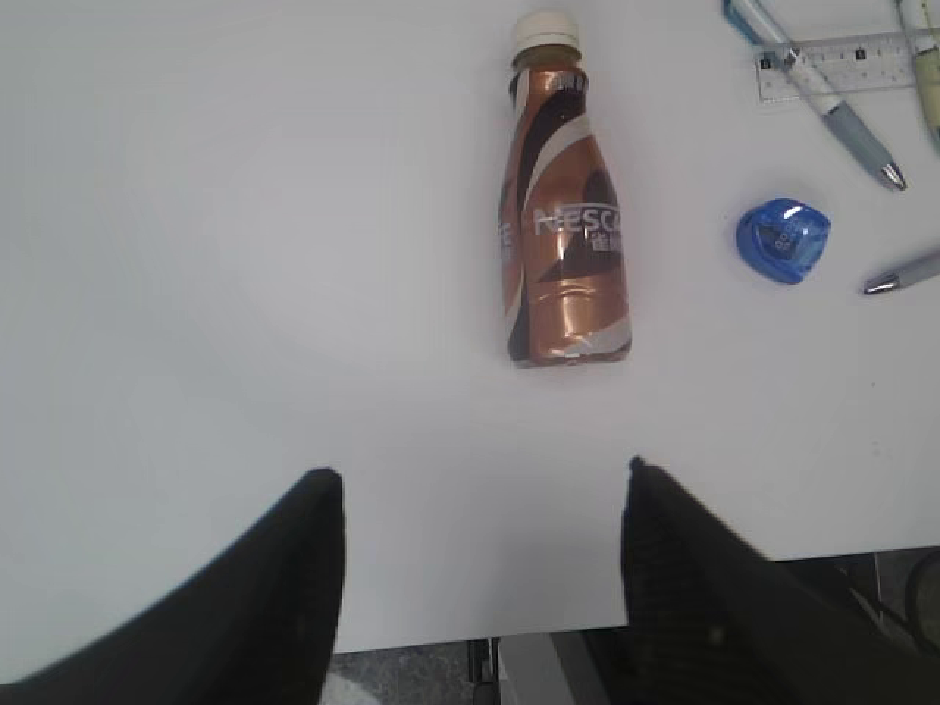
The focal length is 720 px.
**Is the coffee bottle farther right than the robot hand? True or false?**
True.

**which direction does the white cap at (x=539, y=28) need to go to line up with the gripper, right or left as seen in the picture?**
Left.

**The white cap at (x=539, y=28) doesn't move. Which direction in the frame, up or down, does the coffee bottle have to travel to reach it?**
Up.

